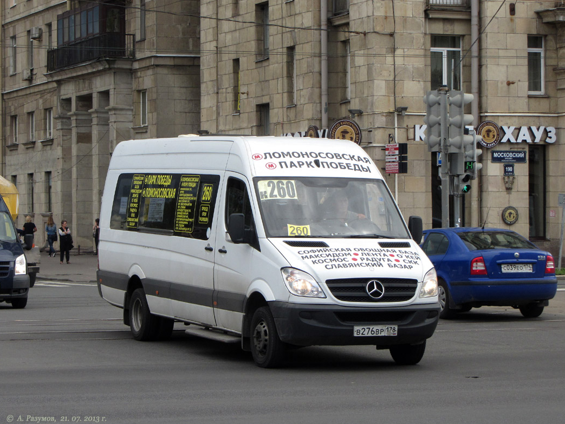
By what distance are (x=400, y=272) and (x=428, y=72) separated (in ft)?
70.9

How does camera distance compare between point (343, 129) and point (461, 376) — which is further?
point (343, 129)

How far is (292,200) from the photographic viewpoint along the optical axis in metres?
10.6

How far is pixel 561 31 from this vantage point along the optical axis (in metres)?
31.2

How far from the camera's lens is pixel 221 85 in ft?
122

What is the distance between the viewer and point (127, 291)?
43.0 feet

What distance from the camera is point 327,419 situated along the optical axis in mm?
7463

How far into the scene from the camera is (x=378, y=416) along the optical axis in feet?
24.9

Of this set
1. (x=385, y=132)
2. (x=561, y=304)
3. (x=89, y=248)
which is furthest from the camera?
(x=89, y=248)

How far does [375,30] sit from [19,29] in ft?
93.8

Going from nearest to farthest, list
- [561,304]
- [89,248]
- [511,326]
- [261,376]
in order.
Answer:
[261,376]
[511,326]
[561,304]
[89,248]

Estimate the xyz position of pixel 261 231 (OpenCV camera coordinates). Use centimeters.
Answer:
(-21, 20, 1023)

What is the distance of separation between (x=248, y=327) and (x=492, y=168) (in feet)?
70.1

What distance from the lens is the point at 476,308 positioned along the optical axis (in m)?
18.6

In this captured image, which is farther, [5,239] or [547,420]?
[5,239]

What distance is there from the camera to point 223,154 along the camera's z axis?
11.3m

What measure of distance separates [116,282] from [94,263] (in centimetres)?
2463

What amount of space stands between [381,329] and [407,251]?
0.92 metres

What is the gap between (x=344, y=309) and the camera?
381 inches

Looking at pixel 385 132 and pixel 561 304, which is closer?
pixel 561 304

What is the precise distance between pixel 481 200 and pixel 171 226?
19.8 meters

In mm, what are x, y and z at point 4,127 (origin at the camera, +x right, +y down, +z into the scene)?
(-14977, -4569, 54845)

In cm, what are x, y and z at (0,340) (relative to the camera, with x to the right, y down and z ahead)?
(-356, 162, 1286)
